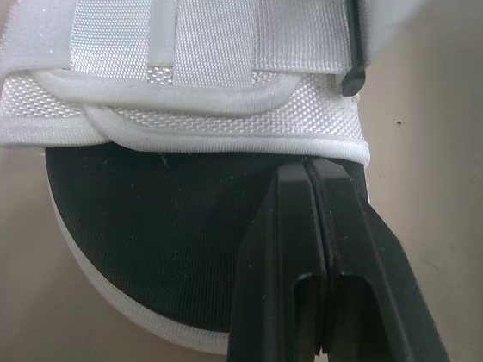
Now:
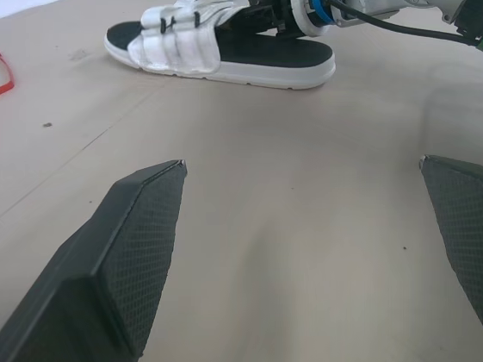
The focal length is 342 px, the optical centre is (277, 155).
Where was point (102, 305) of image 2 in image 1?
on the gripper
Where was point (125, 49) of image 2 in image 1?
out of view
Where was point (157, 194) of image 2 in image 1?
on the gripper
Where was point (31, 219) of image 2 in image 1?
out of view
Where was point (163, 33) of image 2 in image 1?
out of view
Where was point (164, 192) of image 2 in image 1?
on the gripper
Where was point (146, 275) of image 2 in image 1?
on the gripper
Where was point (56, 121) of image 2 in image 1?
out of view
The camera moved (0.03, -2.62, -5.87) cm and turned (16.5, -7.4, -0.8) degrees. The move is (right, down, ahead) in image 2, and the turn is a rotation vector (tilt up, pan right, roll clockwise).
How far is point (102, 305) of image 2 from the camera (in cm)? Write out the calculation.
Same point in image 1: it moves with the camera, so can't triangulate
Depth by eye ~ 5.8 cm
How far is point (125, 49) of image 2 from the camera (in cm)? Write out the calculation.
Same point in image 1: out of view, so can't triangulate
Depth by eye ~ 35.9 cm
